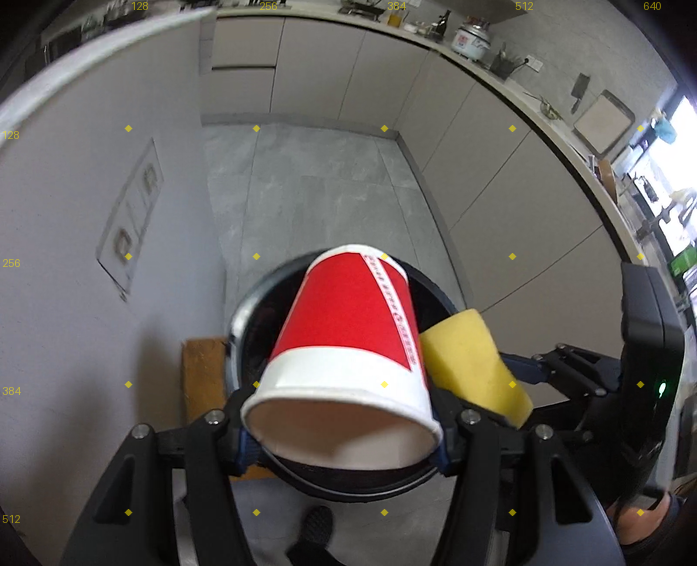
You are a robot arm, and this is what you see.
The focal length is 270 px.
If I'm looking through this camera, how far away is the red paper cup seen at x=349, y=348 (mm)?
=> 75
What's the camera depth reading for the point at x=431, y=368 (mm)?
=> 179
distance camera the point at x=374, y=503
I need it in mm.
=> 706
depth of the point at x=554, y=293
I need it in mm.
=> 674
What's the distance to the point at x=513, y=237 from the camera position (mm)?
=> 832
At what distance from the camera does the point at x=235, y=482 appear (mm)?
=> 642
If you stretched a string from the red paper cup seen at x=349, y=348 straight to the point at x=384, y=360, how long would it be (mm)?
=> 11
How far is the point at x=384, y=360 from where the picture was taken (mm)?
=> 74
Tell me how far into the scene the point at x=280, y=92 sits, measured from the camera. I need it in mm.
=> 1213
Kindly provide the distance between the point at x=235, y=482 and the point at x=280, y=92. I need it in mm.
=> 1890
